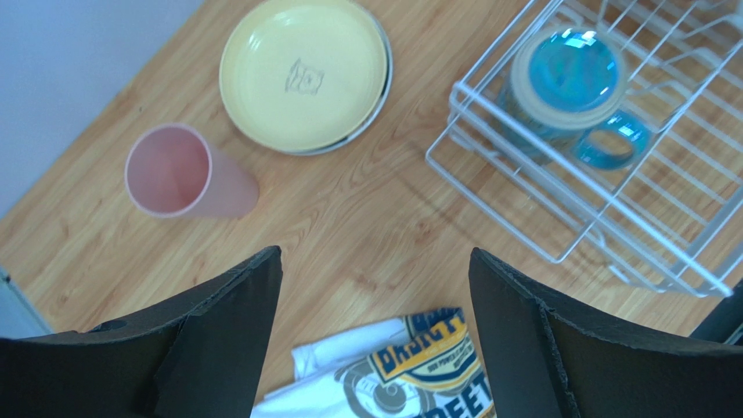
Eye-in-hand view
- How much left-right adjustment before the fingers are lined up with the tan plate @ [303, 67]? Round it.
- left: 9 centimeters
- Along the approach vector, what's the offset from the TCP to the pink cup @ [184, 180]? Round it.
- about 21 centimeters
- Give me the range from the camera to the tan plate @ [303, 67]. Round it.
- about 46 centimeters
